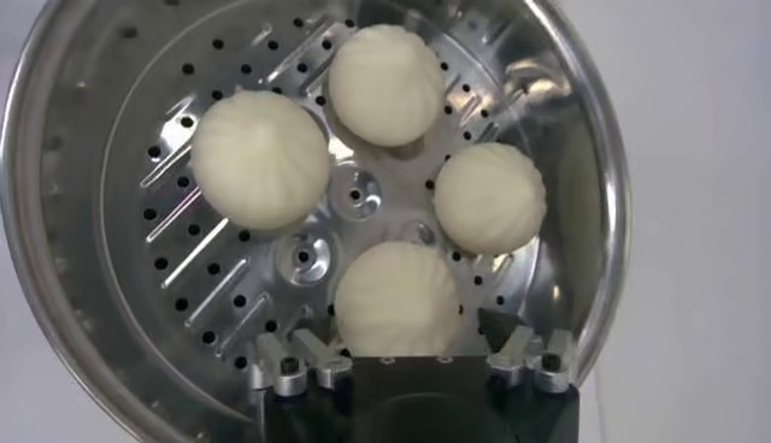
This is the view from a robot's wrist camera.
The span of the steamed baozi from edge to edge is 3 inches.
